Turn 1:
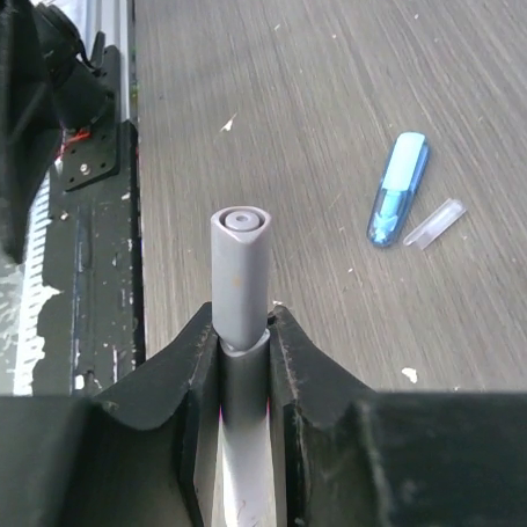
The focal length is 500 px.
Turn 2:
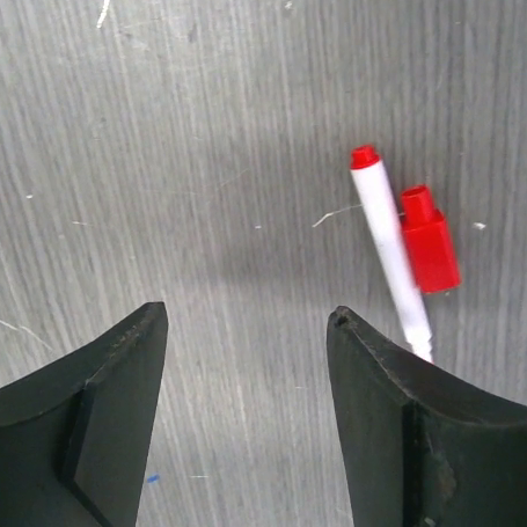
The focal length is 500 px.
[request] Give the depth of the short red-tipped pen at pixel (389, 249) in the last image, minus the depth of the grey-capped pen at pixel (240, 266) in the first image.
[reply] 0.062 m
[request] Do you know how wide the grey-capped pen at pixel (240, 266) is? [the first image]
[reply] About 0.012 m
